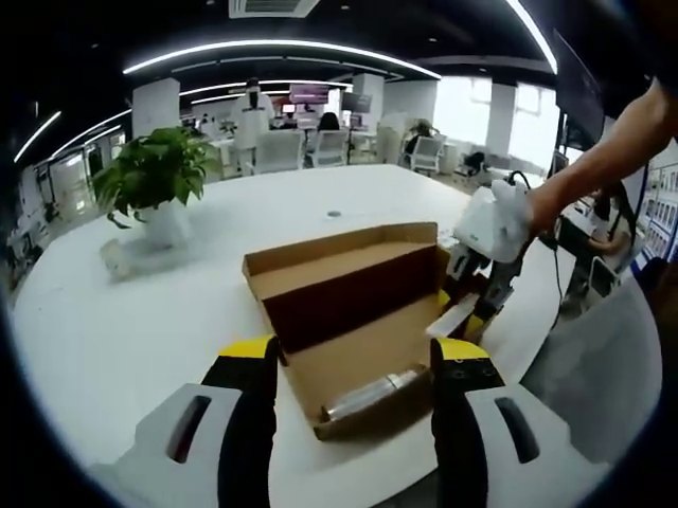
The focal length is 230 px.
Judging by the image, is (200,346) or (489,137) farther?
(489,137)

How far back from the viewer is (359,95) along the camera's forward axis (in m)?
3.33

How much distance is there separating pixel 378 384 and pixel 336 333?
0.11 meters

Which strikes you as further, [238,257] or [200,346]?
[238,257]

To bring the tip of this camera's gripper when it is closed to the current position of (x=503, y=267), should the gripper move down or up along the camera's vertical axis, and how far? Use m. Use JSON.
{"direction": "up", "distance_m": 0.026}

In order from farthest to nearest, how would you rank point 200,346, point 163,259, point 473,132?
point 473,132, point 163,259, point 200,346

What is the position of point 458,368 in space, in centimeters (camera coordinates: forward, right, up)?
(7.4, 4.5, -5.1)

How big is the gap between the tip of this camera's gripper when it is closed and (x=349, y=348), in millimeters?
181

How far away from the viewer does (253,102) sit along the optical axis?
2081 mm

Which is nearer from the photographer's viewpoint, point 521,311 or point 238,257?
point 521,311

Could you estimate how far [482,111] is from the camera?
151.17 inches

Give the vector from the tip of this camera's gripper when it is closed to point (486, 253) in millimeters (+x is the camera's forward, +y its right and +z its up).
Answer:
(60, 133, 43)

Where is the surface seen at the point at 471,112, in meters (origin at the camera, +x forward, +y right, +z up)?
(4.070, 2.928, 3.169)

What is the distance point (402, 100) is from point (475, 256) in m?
7.12

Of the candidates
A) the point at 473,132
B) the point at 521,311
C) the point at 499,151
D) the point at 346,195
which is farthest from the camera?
the point at 473,132

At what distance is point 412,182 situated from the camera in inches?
39.94

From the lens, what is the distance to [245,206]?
67.6 cm

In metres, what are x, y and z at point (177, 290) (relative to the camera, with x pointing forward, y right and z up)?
(0.336, -0.333, -0.087)

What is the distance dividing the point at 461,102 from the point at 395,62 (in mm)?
1893

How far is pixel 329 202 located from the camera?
0.72m

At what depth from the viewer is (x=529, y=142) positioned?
3.17 m

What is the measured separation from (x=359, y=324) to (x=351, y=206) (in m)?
0.45

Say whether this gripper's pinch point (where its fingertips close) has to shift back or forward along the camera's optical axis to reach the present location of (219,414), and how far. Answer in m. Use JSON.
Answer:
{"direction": "back", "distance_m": 0.079}

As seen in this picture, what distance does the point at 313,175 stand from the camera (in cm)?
101.4

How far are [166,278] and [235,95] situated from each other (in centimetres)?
698.7

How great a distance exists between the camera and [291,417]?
0.19 m

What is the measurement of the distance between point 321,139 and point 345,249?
248.1 cm
